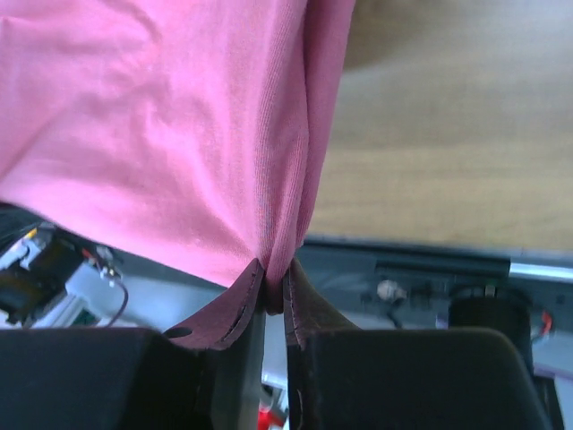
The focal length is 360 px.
Q: Kindly provide the distance between the cloth at pixel [179, 134] and the spot at [36, 42]. Use millimeters. Format: JSON
A: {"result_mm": 118}
Q: What depth would a depth sensor at the camera report for the cloth at pixel [179, 134]? Use millimeters. Format: JSON
A: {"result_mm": 199}
Q: Estimate the distance from the camera to the spot at [304, 281]. Use millimeters. Format: JSON
A: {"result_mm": 110}
